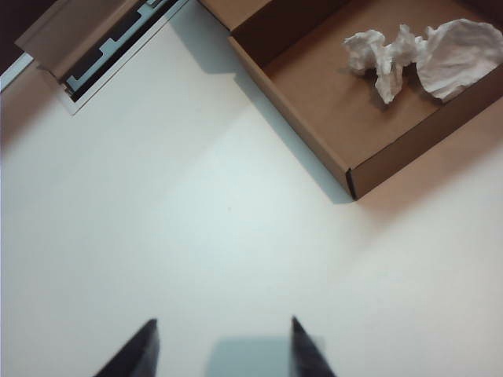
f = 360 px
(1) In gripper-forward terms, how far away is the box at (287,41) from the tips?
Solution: About 13.3 inches.
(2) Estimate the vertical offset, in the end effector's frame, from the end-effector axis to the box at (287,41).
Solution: Up: 1.3 inches.
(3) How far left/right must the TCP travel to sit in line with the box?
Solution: Right: 1.4 inches.
